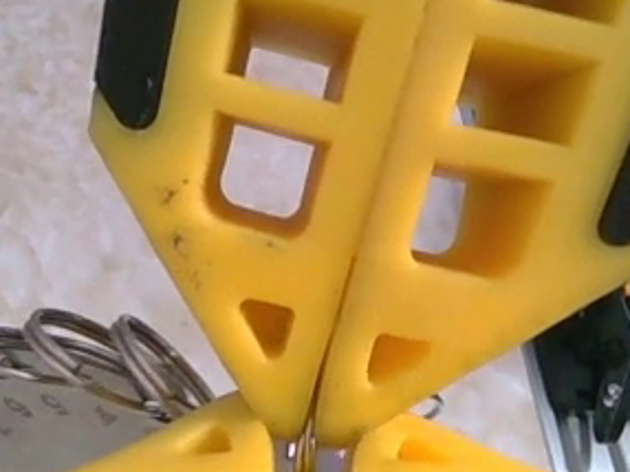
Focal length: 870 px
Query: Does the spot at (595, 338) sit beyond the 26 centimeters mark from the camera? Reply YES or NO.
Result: YES
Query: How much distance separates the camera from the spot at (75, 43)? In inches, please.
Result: 24.1 inches
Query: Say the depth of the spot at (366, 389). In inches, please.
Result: 3.3 inches
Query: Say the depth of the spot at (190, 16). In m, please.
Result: 0.070 meters
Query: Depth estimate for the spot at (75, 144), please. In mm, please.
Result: 554 millimeters
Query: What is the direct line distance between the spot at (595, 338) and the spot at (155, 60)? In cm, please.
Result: 51.4 centimeters
